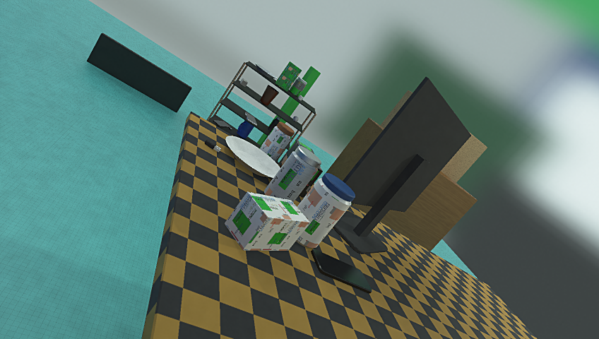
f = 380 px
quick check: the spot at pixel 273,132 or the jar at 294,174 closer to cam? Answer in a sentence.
The jar at 294,174 is closer to the camera.
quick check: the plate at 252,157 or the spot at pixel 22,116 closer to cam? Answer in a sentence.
The plate at 252,157 is closer to the camera.
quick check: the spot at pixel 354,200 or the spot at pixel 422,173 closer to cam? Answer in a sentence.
The spot at pixel 354,200 is closer to the camera.
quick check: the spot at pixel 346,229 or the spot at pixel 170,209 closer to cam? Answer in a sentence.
The spot at pixel 170,209 is closer to the camera.
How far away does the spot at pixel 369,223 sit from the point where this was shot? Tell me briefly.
Roughly 103.1 centimeters.
